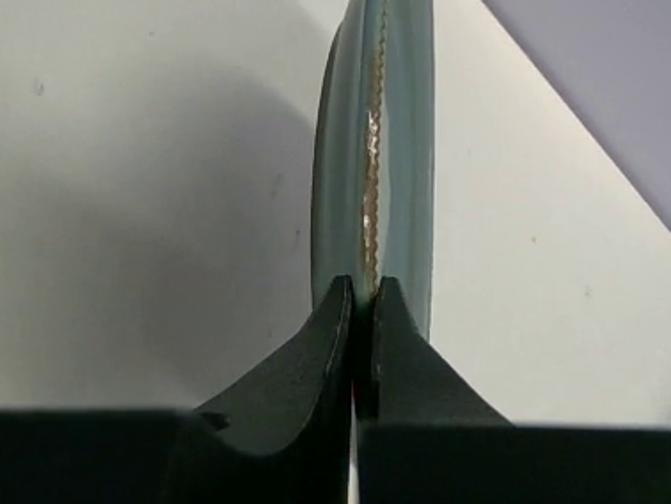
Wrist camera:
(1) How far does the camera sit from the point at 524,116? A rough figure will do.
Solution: 539 mm
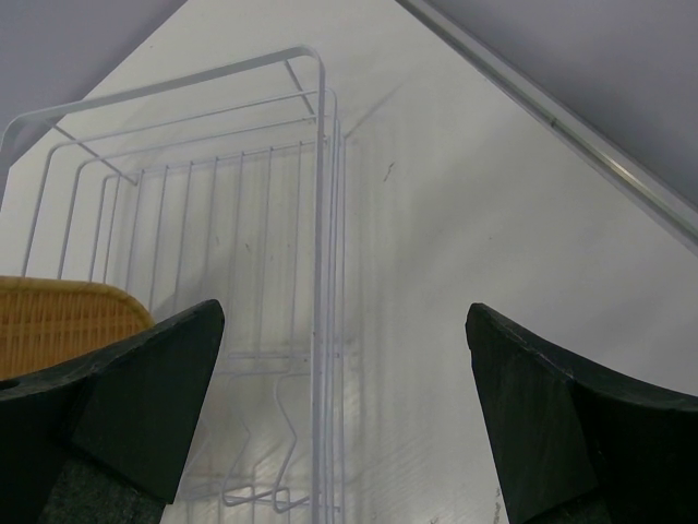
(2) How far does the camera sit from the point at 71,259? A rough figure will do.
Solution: 469 mm
